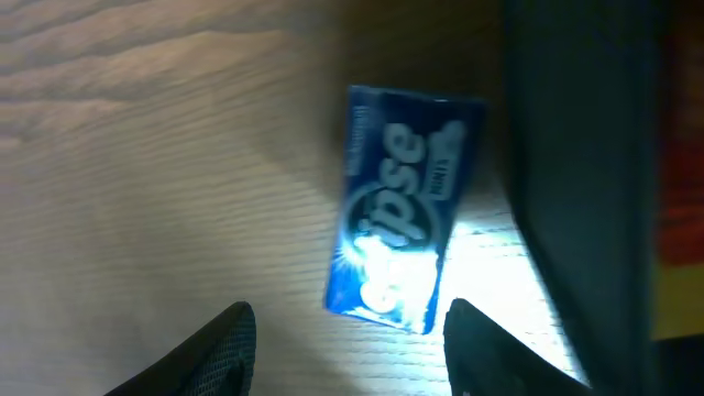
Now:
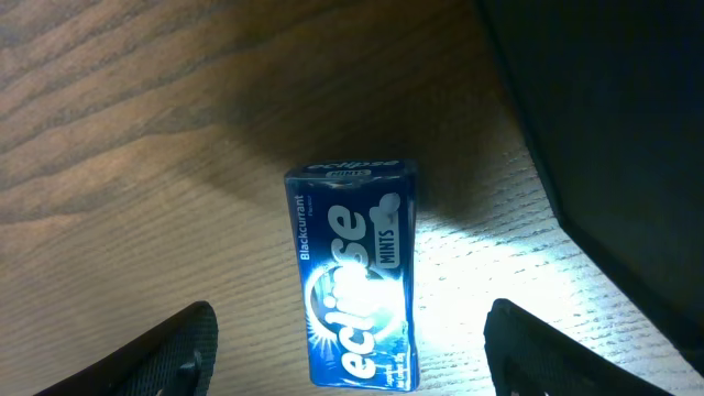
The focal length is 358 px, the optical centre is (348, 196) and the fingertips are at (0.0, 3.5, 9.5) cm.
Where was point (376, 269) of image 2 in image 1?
[421, 199]
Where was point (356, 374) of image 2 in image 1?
[372, 306]
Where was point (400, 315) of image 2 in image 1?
[434, 251]
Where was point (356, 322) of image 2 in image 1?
[386, 251]
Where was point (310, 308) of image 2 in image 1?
[343, 228]
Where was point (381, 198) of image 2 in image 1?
[446, 124]
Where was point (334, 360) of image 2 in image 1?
[353, 287]
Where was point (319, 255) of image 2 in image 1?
[366, 173]
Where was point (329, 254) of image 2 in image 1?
[376, 174]
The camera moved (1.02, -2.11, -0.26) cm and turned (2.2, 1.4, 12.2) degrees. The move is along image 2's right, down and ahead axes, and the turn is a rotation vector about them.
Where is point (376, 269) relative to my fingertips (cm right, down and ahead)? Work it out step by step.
Match in image 1: (421, 199)
Lens distortion: small
Without the rotation = (421, 199) rotated by (-2.2, -1.4, -12.2) degrees = (412, 198)
Shift in y = 198 - 269 = -71 px
Pixels from centre = 198 - 196 = 2 px
Depth = (focal length × move down - pixels from centre × move ahead) / shift = (358 × (-2.11) - 2 × (-0.26)) / (-71) = (-755.38 - (-0.52)) / (-71) = -754.86 / (-71) = 10.6 cm
Right of the camera = (x - centre x) × depth / focal length = (376 - 348) × 10.6 / 358 = 0.8 cm
Down from the camera = (y - centre y) × depth / focal length = (269 - 196) × 10.6 / 358 = 2.2 cm
From the fingertips = (right, down, depth) - fingertips = (0.8, 2.2, 10.6) - (0.0, 3.5, 9.5) = (0.8, -1.3, 1.1) cm
Would closing now pinch that exact spot? no
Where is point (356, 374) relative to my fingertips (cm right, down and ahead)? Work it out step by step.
Match in image 1: (372, 306)
Lens distortion: small
Without the rotation = (372, 306) rotated by (-2.2, -1.4, -12.2) degrees = (388, 314)
Shift in y = 314 - 374 = -60 px
Pixels from centre = 314 - 196 = 118 px
Depth = (focal length × move down - pixels from centre × move ahead) / shift = (358 × (-2.11) - 118 × (-0.26)) / (-60) = (-755.38 - (-30.68)) / (-60) = -724.7 / (-60) = 12.1 cm
Right of the camera = (x - centre x) × depth / focal length = (356 - 348) × 12.1 / 358 = 0.3 cm
Down from the camera = (y - centre y) × depth / focal length = (374 - 196) × 12.1 / 358 = 6.0 cm
From the fingertips = (right, down, depth) - fingertips = (0.3, 6.0, 12.1) - (0.0, 3.5, 9.5) = (0.3, 2.5, 2.6) cm
Would closing now pinch that exact spot? no
